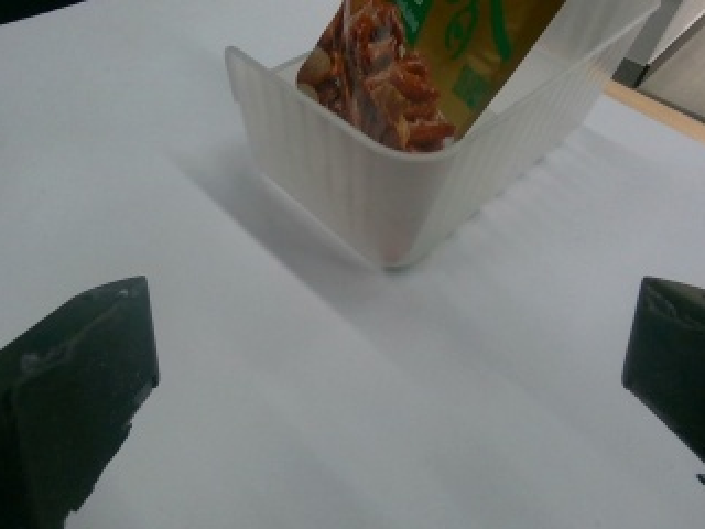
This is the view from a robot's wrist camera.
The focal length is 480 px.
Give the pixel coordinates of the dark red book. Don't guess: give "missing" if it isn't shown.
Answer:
missing
Give a pixel on the packet, and its distance along the optical axis in mm. Don't guess: give "missing" if it isn't shown.
Answer:
x=432, y=56, 205 millimeters
